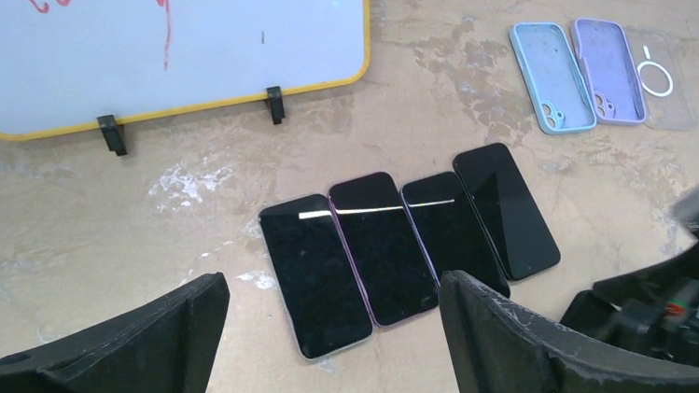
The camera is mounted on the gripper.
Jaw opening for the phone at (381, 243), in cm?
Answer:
Maybe 6.8 centimetres.
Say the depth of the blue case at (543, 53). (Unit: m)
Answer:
Its depth is about 0.503 metres.
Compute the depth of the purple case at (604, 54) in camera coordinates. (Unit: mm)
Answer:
522 millimetres, roughly.
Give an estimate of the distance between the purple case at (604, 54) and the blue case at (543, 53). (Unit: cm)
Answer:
Approximately 9.2 centimetres.
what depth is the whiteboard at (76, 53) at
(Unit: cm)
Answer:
Looks like 31.9 centimetres.
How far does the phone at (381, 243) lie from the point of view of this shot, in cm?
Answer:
The camera is 39.0 centimetres from the phone at (381, 243).
